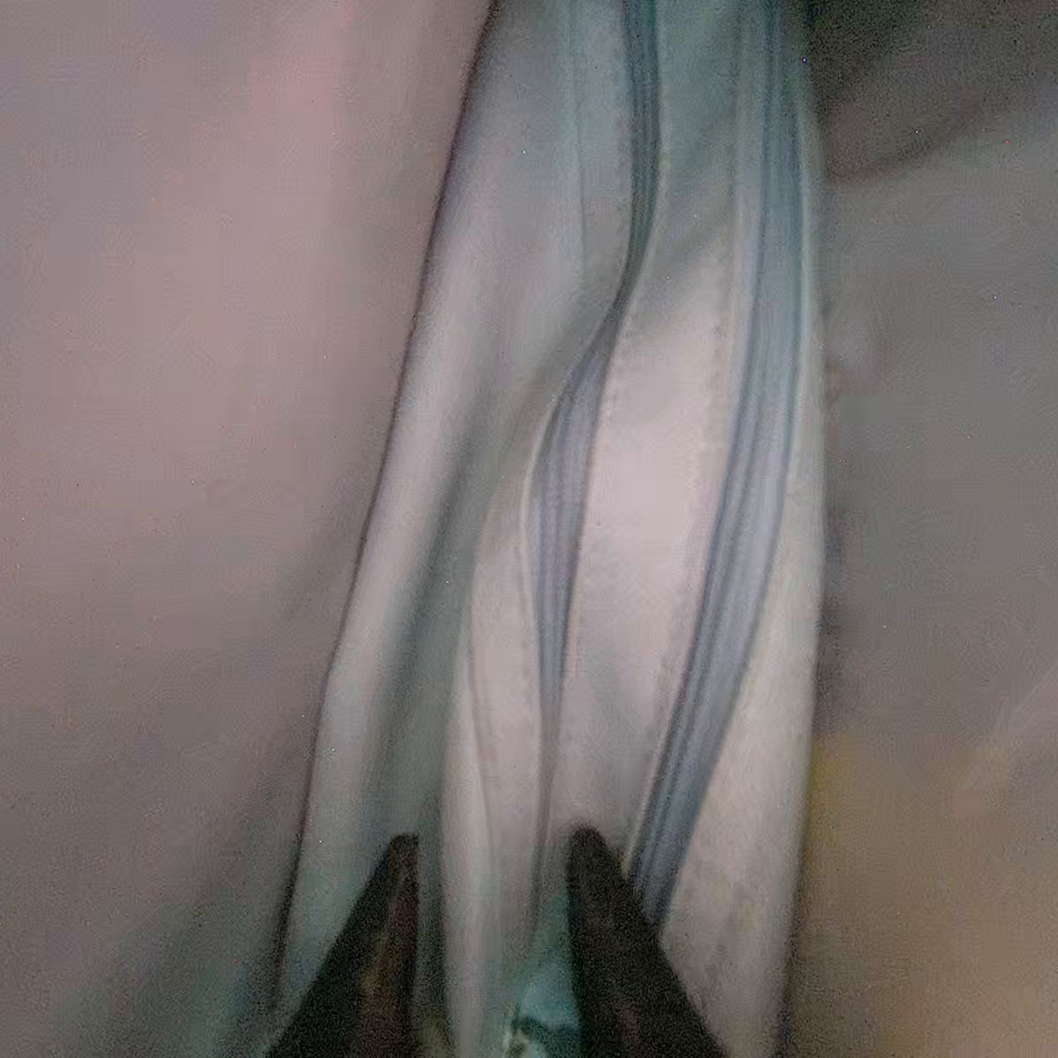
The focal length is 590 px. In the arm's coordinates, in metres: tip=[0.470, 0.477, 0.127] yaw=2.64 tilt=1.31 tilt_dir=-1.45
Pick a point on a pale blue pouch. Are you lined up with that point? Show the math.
Pale blue pouch: pixel (598, 460)
Where the gripper would land if it went straight down: (491, 863)
Error right in the picture ≈ 0.032 m
Error up in the picture ≈ 0.053 m
Picture right, in the arm's axes = (cos(yaw), sin(yaw)) = (cos(2.64), sin(2.64)) = (-0.877, 0.481)
Picture up, in the arm's axes = (-sin(yaw), cos(yaw)) = (-0.481, -0.877)
Move = error right × picture right + error up × picture up = 0.032 × (-0.877, 0.481) + 0.053 × (-0.481, -0.877) = (-0.054, -0.031) m
Target = tip + move = (0.470, 0.477) + (-0.054, -0.031) = (0.416, 0.446) m
Distance to move = √((-0.054)² + (-0.031)²) = 0.062 m
Lined up (within 0.02 m)? 0.062 ≥ 0.02, so no
